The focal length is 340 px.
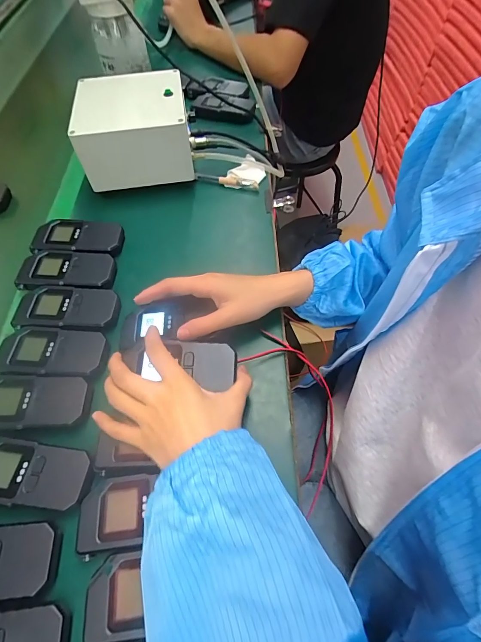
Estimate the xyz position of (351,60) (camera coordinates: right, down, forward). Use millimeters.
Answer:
(264, -616, 816)

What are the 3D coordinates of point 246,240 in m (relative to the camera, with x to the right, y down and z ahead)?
(0.009, -0.114, 0.489)

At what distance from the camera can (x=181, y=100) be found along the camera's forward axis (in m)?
0.562

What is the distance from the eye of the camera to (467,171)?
22.9cm

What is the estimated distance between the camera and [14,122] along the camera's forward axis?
2.393 feet

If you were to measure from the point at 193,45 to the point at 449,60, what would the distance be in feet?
3.263

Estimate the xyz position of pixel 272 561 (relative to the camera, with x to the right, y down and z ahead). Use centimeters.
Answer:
(2.1, 15.4, 22.1)

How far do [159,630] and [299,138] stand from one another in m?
1.050

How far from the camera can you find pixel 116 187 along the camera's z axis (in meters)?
0.526

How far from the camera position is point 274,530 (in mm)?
234

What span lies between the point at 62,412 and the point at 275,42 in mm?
749

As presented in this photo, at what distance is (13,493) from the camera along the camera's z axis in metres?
0.311

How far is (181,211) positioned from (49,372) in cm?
29.9

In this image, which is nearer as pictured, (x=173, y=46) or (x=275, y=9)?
(x=275, y=9)

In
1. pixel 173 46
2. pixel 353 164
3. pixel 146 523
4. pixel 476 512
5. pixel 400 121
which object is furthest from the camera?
pixel 400 121

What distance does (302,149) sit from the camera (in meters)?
1.022

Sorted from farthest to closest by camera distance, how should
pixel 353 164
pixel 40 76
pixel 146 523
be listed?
pixel 353 164, pixel 40 76, pixel 146 523

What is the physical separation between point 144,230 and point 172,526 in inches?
15.95

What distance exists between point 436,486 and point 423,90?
5.178 feet

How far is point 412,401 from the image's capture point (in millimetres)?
301

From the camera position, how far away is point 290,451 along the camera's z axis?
341 millimetres

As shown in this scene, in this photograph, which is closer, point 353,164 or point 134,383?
point 134,383

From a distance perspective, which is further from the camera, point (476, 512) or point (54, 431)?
point (54, 431)
